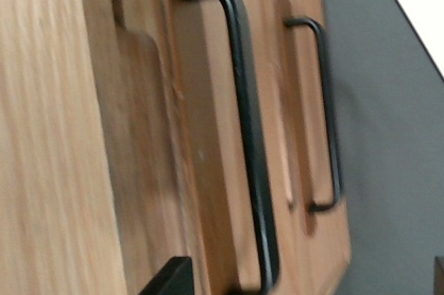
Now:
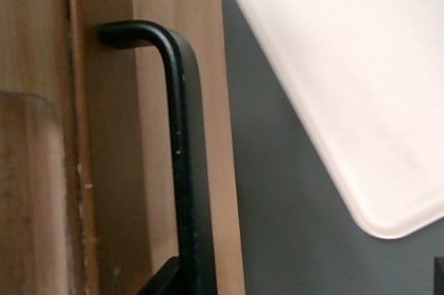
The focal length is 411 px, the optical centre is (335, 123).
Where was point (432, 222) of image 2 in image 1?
out of view
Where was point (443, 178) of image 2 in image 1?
out of view
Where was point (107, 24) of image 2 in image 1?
moved
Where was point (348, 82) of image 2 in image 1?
out of view
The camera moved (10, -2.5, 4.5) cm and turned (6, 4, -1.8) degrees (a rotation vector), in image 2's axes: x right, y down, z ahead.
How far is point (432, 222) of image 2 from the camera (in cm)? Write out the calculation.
In image 1: out of view, so can't triangulate
Depth ≈ 38.2 cm
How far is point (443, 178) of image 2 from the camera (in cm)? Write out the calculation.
In image 1: out of view, so can't triangulate
Depth ≈ 37.9 cm
